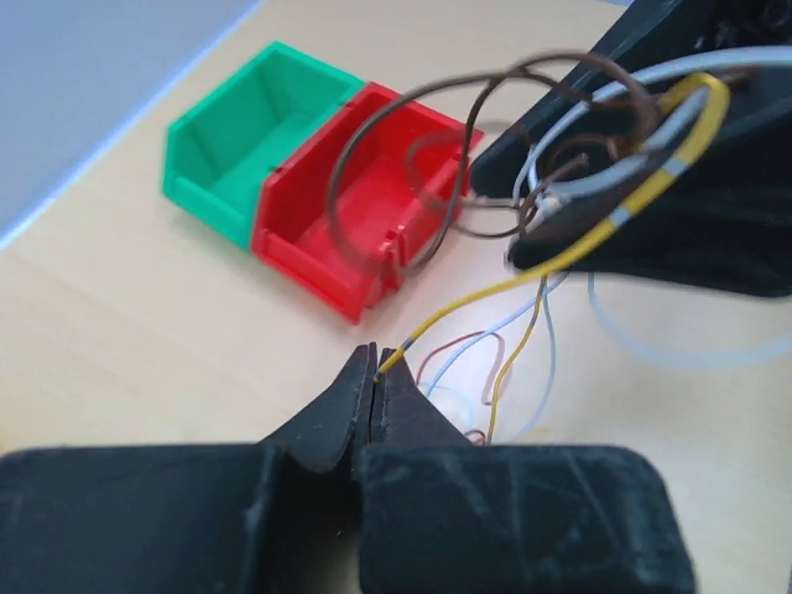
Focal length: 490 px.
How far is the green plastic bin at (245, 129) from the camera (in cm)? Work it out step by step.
Physical size ~ 18.3 cm
Edges: (190, 213), (303, 53)
Apparent size = sqrt((303 - 190)**2 + (213 - 53)**2) = 196 px
Depth = focal length * physical size / apparent size = 490 * 18.3 / 196 = 45.8 cm
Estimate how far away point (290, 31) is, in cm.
60.8
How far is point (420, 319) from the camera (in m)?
0.402
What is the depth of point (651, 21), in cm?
13.1
